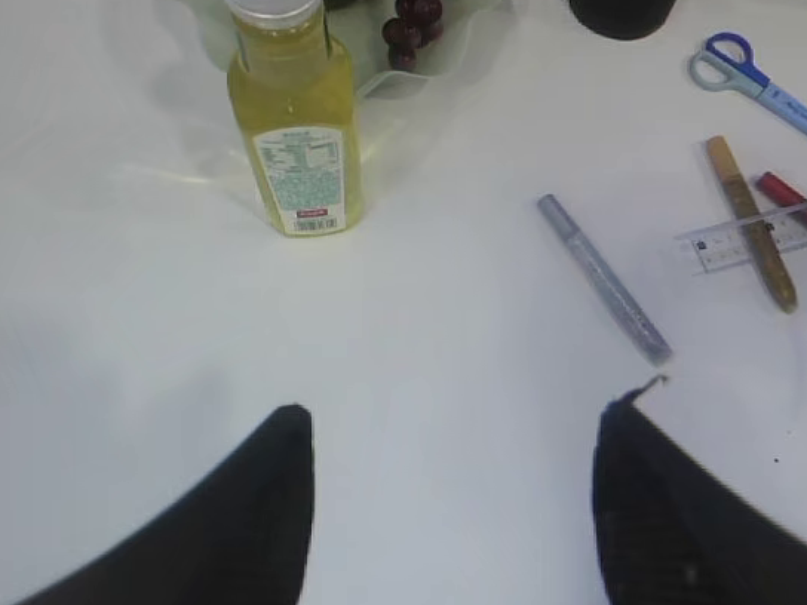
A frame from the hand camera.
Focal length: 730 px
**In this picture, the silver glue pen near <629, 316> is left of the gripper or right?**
It's right for the silver glue pen near <629, 316>.

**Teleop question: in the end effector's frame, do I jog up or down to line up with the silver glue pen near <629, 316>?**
You'd move down.

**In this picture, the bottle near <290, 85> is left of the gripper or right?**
It's left for the bottle near <290, 85>.

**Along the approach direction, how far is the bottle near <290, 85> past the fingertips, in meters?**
About 0.233 m.

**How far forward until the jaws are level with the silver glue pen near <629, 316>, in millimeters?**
Something like 308 mm.

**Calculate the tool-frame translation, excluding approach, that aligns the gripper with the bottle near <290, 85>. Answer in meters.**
Shift 0.072 m to the left and 0.029 m up.

